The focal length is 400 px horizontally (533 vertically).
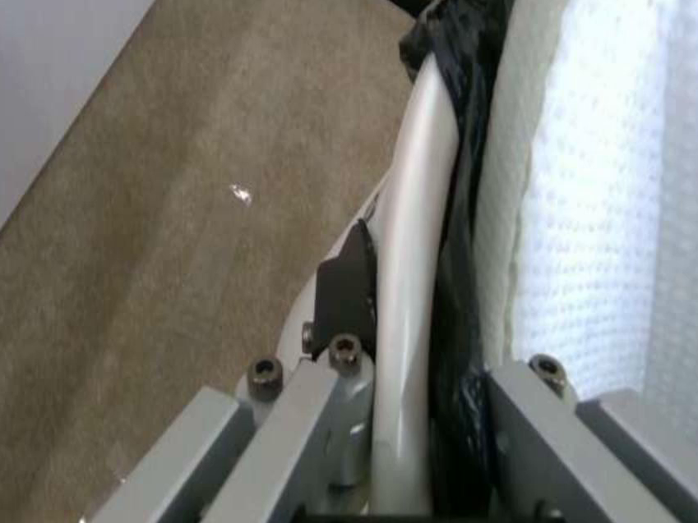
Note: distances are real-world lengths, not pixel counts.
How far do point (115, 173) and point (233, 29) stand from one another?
0.298 m

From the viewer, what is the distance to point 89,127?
0.538 meters

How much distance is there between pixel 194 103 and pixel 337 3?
0.377m

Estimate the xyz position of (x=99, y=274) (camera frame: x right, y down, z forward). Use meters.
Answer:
(-0.303, 0.012, 0.481)

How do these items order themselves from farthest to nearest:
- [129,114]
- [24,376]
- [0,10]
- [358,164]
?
1. [358,164]
2. [129,114]
3. [24,376]
4. [0,10]

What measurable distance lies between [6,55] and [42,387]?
0.253 metres

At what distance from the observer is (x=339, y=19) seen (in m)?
0.818

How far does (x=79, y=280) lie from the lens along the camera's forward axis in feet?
1.541

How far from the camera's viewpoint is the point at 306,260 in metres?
0.597

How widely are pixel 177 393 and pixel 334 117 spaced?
1.425 ft

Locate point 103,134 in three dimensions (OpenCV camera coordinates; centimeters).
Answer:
(-33.9, -13.2, 54.2)

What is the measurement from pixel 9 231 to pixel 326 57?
1.772 feet

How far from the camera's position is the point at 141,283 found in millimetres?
496

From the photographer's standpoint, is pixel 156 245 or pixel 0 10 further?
pixel 156 245

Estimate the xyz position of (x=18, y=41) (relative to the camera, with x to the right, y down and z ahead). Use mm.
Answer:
(-323, -162, 381)

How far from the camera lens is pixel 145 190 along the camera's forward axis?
1.769 feet

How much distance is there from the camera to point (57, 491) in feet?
1.307

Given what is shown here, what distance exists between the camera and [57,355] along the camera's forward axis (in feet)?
1.430

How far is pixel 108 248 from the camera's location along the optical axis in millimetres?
495

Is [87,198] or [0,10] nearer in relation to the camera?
[0,10]

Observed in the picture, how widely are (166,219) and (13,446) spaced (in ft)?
0.811

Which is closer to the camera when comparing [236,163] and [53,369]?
[53,369]

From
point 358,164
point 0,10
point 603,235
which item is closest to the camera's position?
point 603,235
